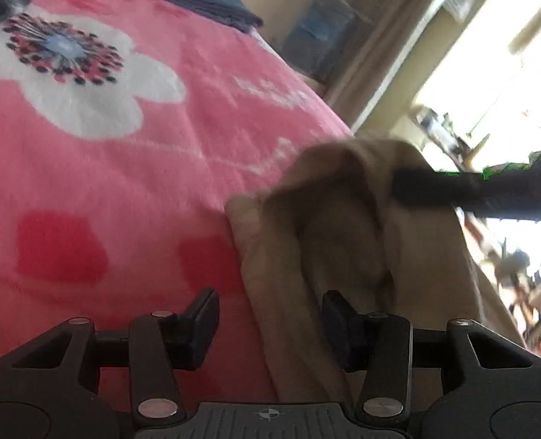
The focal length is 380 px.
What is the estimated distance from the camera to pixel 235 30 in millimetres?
719

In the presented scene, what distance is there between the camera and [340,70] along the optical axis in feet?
5.33

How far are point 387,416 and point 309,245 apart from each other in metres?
0.12

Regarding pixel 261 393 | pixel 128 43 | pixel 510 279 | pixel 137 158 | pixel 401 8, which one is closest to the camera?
pixel 261 393

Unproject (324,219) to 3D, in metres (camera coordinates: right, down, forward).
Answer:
(0.026, 0.000, 0.182)

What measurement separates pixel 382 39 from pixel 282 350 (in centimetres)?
164.0

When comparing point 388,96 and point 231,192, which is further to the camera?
point 388,96

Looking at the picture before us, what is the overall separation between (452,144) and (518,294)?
0.85m

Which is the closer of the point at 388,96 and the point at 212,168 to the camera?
the point at 212,168

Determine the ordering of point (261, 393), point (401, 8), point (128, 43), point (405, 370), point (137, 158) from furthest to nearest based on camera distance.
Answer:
point (401, 8) > point (128, 43) > point (137, 158) > point (261, 393) > point (405, 370)

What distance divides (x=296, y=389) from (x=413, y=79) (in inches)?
71.30

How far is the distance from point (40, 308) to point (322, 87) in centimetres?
171.3

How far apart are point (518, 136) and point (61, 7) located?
2.56 m

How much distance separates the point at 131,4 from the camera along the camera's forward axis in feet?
1.61

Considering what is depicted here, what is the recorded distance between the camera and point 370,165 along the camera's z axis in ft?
0.57

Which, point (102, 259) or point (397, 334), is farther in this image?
point (102, 259)

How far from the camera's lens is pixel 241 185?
0.28 meters

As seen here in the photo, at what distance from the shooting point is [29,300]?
12.3 centimetres

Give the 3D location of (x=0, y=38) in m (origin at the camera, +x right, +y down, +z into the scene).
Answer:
(-0.218, -0.144, 0.222)

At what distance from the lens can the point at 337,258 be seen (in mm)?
181

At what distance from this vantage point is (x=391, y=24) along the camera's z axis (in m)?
1.43

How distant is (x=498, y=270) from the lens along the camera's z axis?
5.734 ft

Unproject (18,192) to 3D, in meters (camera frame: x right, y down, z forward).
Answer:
(-0.122, -0.012, 0.154)
